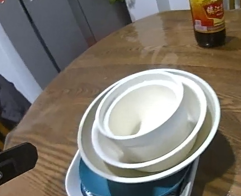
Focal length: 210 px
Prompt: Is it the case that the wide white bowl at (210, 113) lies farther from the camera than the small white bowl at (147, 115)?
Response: nope

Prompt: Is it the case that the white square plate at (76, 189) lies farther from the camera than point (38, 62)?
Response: nope

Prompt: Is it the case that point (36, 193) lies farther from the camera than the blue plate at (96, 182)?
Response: yep

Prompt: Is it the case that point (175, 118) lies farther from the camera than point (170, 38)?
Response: nope

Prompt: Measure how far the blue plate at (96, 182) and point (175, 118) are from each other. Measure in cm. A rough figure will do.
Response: 12

